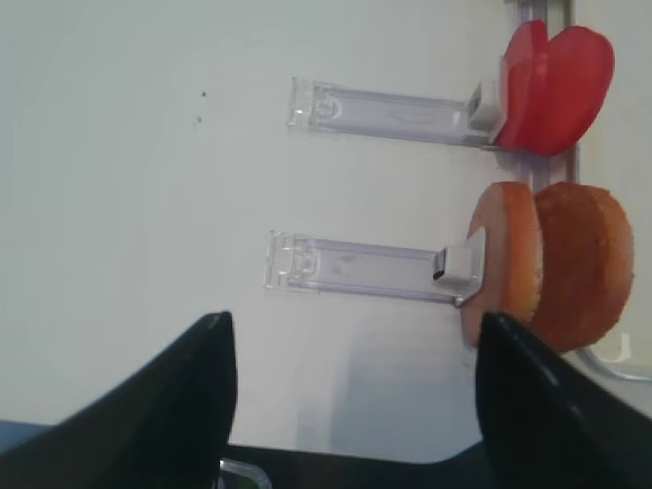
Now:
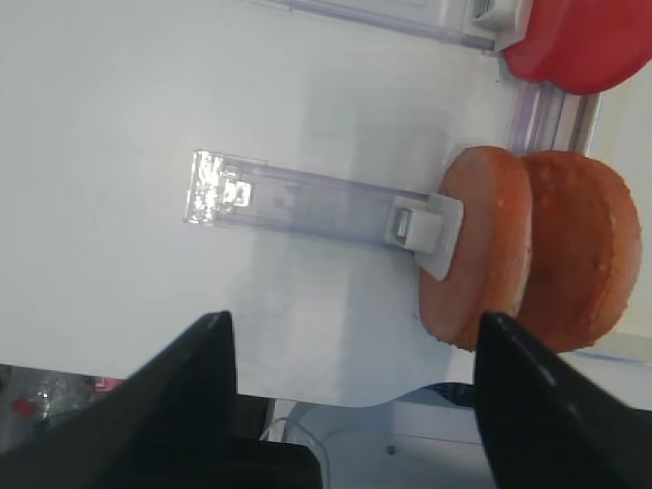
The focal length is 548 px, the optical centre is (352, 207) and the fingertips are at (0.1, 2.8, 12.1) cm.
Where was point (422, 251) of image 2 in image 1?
[459, 279]
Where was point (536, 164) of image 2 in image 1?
[539, 199]
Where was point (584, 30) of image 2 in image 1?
[544, 100]
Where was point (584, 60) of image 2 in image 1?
[550, 123]
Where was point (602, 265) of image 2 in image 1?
[601, 241]
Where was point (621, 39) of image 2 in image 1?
[572, 103]
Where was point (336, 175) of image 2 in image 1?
[382, 244]
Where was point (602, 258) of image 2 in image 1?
[600, 236]
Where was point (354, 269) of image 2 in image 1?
[405, 321]
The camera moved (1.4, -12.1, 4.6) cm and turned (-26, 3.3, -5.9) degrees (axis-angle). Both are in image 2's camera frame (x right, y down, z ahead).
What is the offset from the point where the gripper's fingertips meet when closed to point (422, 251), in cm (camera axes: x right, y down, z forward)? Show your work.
In image 1: (459, 279)
Lens distortion: small
Corrected for the turn = (459, 279) rotated by (26, -3.3, 5.9) degrees = (435, 34)
Shift in y = 34 − 251 = -217 px
Pixels from centre = 34 − 207 = -173 px
Depth = (focal length × move down − pixels from centre × move ahead) ÷ shift = (548 × (-12.1) − (-173) × 4.6) ÷ (-217) = (-6630.8 − (-795.8)) ÷ (-217) = -5835 ÷ (-217) = 26.9 cm
Right of the camera = (x − centre x) × depth ÷ focal length = (422 − 352) × 26.9 ÷ 548 = 3.4 cm
Down from the camera = (y − centre y) × depth ÷ focal length = (251 − 207) × 26.9 ÷ 548 = 2.2 cm
Offset = (right, down, depth) − fingertips = (3.4, 2.2, 26.9) − (0.1, 2.8, 12.1) = (3.3, -0.6, 14.8) cm
Between the fingers? no
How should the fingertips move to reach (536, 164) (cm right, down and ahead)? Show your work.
In image 1: (539, 199)
Lens distortion: small
Corrected for the turn = (539, 199) rotated by (26, -3.3, 5.9) degrees = (536, -46)
Shift in y = -46 − 164 = -210 px
Pixels from centre = -46 − 207 = -253 px
Depth = (focal length × move down − pixels from centre × move ahead) ÷ shift = (548 × (-12.1) − (-253) × 4.6) ÷ (-210) = (-6630.8 − (-1163.8)) ÷ (-210) = -5467 ÷ (-210) = 26.0 cm
Right of the camera = (x − centre x) × depth ÷ focal length = (536 − 352) × 26.0 ÷ 548 = 8.7 cm
Down from the camera = (y − centre y) × depth ÷ focal length = (164 − 207) × 26.0 ÷ 548 = -2.0 cm
Offset = (right, down, depth) − fingertips = (8.7, -2.0, 26.0) − (0.1, 2.8, 12.1) = (8.6, -4.8, 13.9) cm
Between the fingers? no
